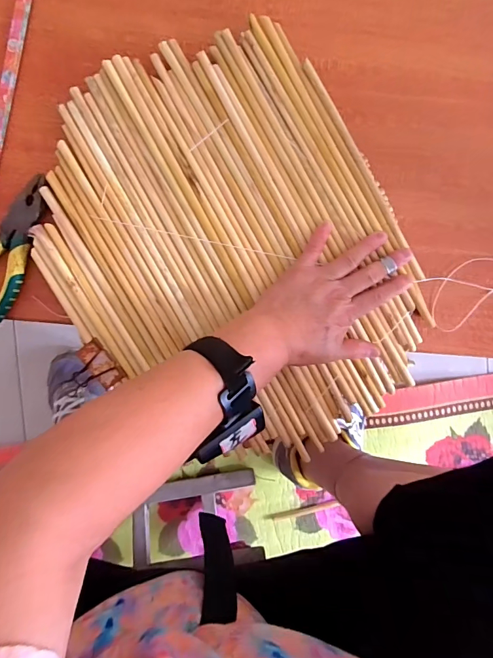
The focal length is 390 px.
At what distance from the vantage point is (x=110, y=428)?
245 millimetres

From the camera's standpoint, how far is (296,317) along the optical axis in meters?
0.37

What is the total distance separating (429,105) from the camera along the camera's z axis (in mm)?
396

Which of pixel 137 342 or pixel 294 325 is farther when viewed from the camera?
pixel 137 342

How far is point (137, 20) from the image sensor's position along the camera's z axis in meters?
0.37

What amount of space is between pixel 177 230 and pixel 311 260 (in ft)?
0.46

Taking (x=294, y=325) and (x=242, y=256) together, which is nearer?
(x=294, y=325)

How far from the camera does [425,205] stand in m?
0.41

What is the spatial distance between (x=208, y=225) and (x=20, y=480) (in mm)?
264

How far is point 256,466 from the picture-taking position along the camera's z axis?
0.69 metres

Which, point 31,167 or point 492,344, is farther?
point 492,344

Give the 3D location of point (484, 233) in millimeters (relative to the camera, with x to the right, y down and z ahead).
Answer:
(263, -107, 420)

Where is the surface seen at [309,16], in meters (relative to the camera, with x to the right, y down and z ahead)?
(0.065, -0.326, 0.370)

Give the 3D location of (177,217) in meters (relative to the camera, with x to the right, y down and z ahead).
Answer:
(-0.070, -0.115, 0.383)

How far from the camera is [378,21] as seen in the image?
37.4 cm

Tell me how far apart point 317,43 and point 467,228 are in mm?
255

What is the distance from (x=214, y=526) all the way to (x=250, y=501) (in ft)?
0.87

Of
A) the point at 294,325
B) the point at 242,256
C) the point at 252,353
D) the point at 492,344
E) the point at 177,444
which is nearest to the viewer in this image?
the point at 177,444

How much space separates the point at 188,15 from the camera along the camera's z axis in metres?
0.37

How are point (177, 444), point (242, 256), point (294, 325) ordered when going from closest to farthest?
point (177, 444) → point (294, 325) → point (242, 256)

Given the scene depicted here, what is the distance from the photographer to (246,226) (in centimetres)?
38.9

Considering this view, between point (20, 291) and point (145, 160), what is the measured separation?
19.1cm

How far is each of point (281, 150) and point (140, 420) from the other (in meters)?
0.29
